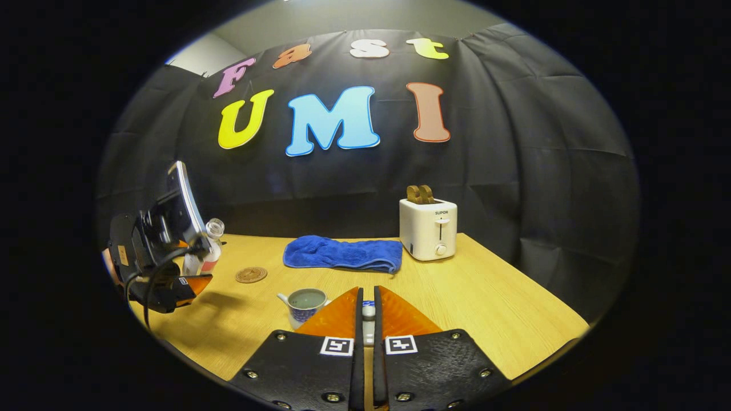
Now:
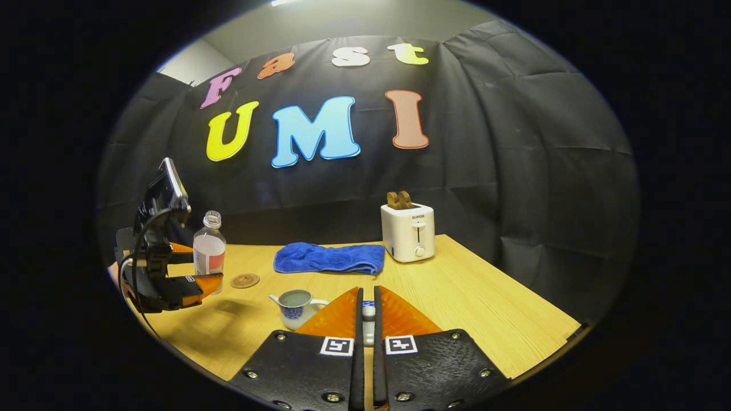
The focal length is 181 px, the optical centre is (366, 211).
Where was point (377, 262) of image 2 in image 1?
[395, 259]
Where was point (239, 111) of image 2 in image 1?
[253, 99]
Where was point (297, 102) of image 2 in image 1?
[314, 91]
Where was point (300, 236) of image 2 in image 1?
[313, 228]
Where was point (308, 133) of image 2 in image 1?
[325, 122]
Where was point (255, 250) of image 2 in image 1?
[264, 242]
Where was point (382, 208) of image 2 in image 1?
[402, 202]
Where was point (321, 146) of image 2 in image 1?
[338, 136]
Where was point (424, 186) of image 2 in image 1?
[444, 181]
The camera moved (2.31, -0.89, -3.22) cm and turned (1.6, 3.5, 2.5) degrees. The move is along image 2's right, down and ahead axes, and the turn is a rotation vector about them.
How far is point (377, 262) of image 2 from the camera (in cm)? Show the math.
Match in image 1: (395, 259)
Lens distortion: too large to triangulate
Depth by eye ≈ 46.3 cm
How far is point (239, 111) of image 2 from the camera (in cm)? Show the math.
Match in image 1: (253, 99)
Lens distortion: too large to triangulate
Depth by eye ≈ 58.4 cm
